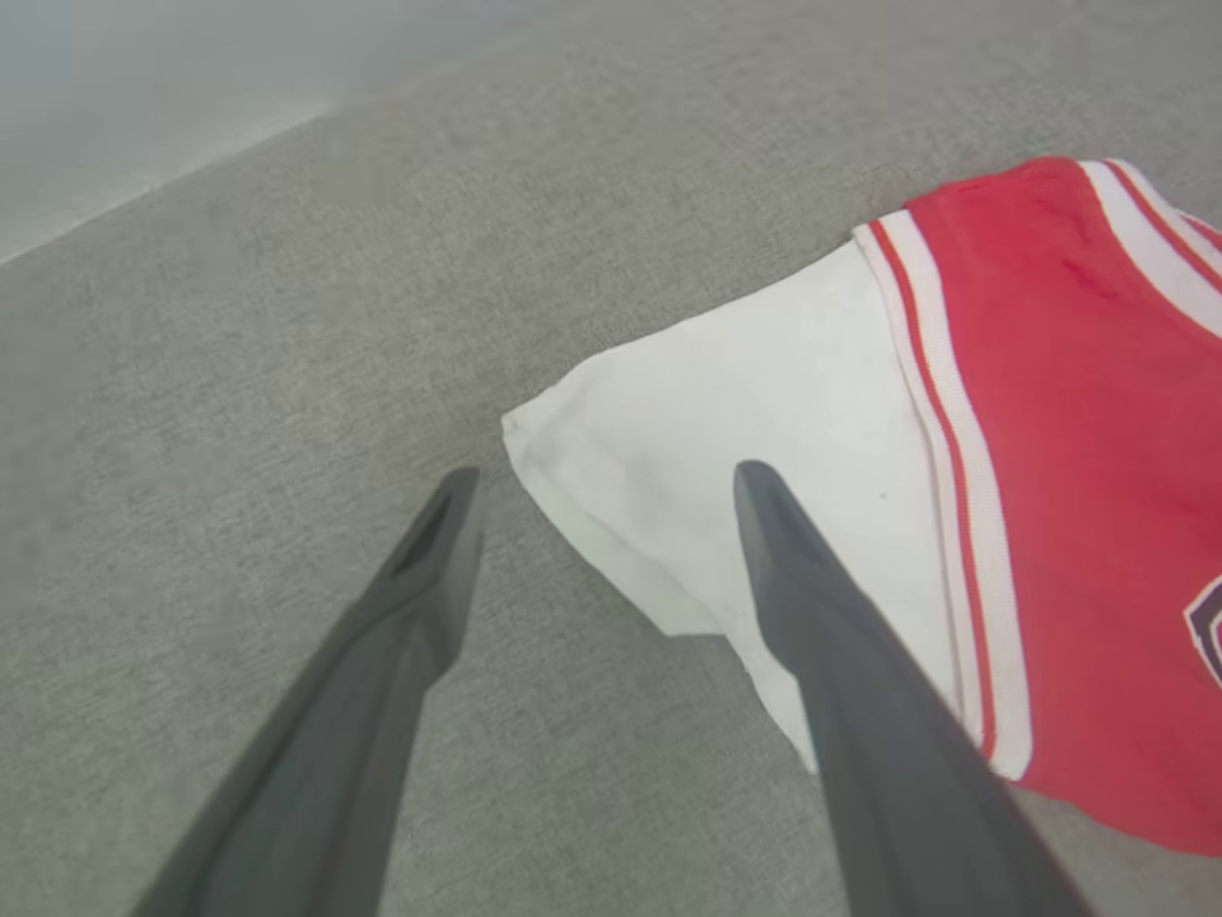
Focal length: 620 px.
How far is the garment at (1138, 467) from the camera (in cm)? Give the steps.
Real size ≈ 20.3 cm
Edges: (1138, 173), (1138, 834)
Size in the image = 834 - 173 = 661 px
Distance = focal length · real size / size in the image = 620 · 20.3 / 661 = 19.0 cm
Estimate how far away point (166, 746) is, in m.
0.159
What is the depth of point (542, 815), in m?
0.161
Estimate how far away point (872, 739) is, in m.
0.063
